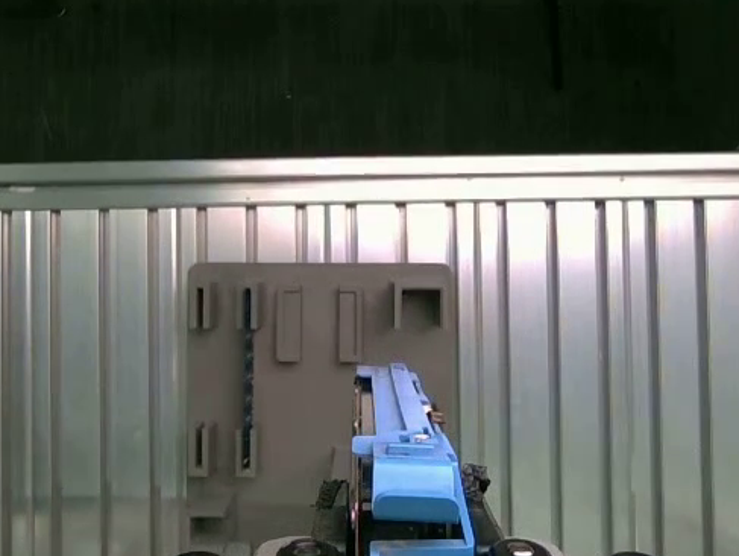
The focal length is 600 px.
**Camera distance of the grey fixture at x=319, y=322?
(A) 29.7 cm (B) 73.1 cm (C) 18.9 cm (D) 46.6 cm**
D

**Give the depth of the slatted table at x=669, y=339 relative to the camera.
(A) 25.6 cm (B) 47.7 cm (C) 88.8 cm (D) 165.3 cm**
B

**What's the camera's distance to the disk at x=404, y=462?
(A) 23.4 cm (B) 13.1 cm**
B

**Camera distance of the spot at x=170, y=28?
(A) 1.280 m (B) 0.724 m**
A

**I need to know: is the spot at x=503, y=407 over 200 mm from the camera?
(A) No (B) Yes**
B

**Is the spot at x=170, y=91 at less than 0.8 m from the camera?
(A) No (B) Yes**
A

